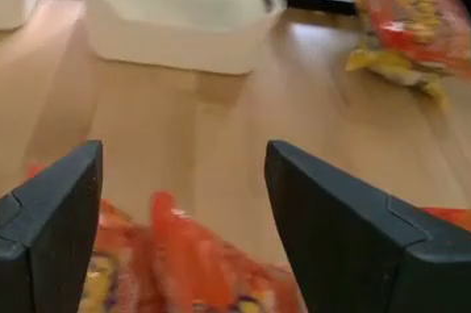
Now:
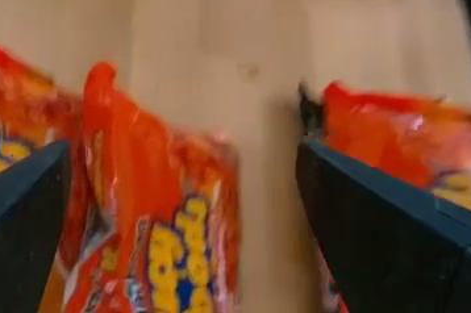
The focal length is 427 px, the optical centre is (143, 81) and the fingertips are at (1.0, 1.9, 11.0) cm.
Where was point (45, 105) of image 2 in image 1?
[123, 230]
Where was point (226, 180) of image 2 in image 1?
[282, 294]
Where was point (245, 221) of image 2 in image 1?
out of view
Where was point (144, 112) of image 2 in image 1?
[195, 224]
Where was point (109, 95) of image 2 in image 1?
[167, 211]
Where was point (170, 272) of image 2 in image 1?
out of view
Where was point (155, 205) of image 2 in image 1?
[209, 295]
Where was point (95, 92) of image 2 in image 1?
[156, 211]
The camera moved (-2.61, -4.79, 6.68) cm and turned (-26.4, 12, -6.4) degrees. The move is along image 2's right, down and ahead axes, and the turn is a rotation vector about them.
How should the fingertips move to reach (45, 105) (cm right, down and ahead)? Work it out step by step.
Same point in image 1: (123, 230)
Lens distortion: small
With the camera's turn undone = (123, 230) rotated by (26.4, -12, 6.4) degrees = (27, 20)
Disparity in y = 20 - 105 = -85 px
Pixels from centre = 20 - 81 = -61 px
Depth = (focal length × move down - pixels from centre × move ahead) / disparity = (427 × (-4.79) - (-61) × 6.68) / (-85) = (-2045.33 - (-407.48)) / (-85) = -1637.85 / (-85) = 19.3 cm
Right of the camera = (x - centre x) × depth / focal length = (45 - 143) × 19.3 / 427 = -4.4 cm
Down from the camera = (y - centre y) × depth / focal length = (105 - 81) × 19.3 / 427 = 1.1 cm
From the fingertips = (right, down, depth) - fingertips = (-4.4, 1.1, 19.3) - (1.0, 1.9, 11.0) = (-5.4, -0.8, 8.3) cm
Is that point where the fingertips would close? no
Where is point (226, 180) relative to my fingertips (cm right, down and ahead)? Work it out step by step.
Same point in image 1: (282, 294)
Lens distortion: small
With the camera's turn undone = (282, 294) rotated by (26.4, -12, 6.4) degrees = (167, 85)
Disparity in y = 85 - 180 = -95 px
Pixels from centre = 85 - 81 = 4 px
Depth = (focal length × move down - pixels from centre × move ahead) / disparity = (427 × (-4.79) - 4 × 6.68) / (-95) = (-2045.33 - 26.72) / (-95) = -2072.05 / (-95) = 21.8 cm
Right of the camera = (x - centre x) × depth / focal length = (226 - 143) × 21.8 / 427 = 4.2 cm
Down from the camera = (y - centre y) × depth / focal length = (180 - 81) × 21.8 / 427 = 5.1 cm
From the fingertips = (right, down, depth) - fingertips = (4.2, 5.1, 21.8) - (1.0, 1.9, 11.0) = (3.2, 3.2, 10.8) cm
Is that point where the fingertips would close? no
